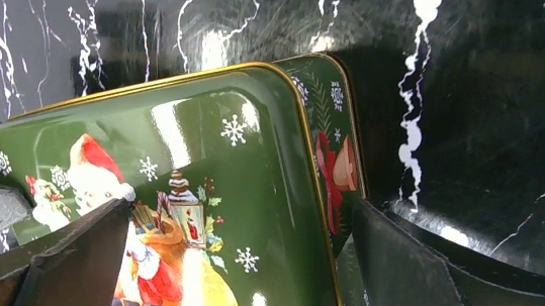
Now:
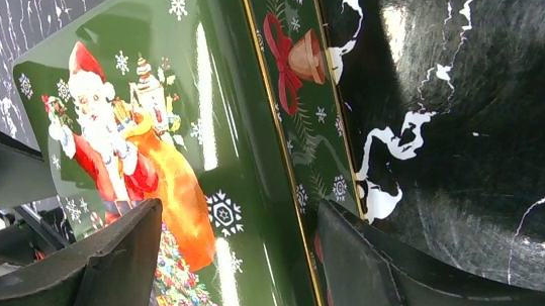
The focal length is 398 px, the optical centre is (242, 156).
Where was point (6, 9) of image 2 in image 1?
out of view
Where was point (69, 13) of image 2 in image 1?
[21, 98]
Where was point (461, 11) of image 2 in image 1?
[408, 197]
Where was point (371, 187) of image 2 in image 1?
out of view
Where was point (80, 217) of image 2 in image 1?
out of view
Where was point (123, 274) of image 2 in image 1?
on the gripper
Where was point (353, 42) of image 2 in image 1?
hidden
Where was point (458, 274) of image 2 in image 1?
on the gripper
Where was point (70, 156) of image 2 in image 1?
hidden
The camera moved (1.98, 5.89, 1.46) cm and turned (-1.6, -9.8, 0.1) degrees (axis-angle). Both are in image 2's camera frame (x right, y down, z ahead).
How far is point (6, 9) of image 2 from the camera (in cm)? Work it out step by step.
Same point in image 1: out of view, so can't triangulate
Depth by eye ≈ 38.7 cm
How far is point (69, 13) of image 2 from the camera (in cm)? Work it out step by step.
Same point in image 1: (21, 98)
Lens distortion: small
Corrected for the turn = (21, 98) rotated by (1.6, 9.8, -0.1) degrees = (102, 92)
Parallax in y = 92 - 13 = 79 px
Pixels from centre = 92 - 156 = -64 px
Depth = (focal length × move down - pixels from centre × move ahead) / parallax = (398 × 5.89 - (-64) × 1.46) / 79 = (2344.22 - (-93.44)) / 79 = 2437.66 / 79 = 30.9 cm
